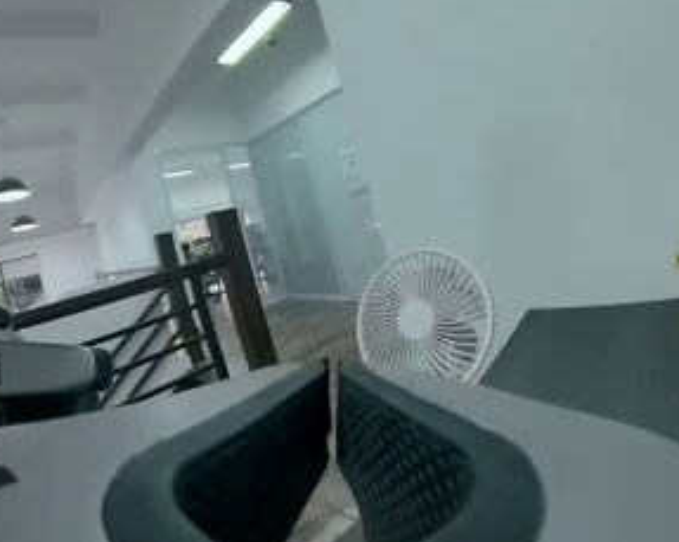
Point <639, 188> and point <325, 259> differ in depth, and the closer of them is point <639, 188>.
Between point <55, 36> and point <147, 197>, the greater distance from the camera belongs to point <147, 197>.
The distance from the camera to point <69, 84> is 3.33 m.
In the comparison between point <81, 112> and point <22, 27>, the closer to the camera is point <22, 27>.
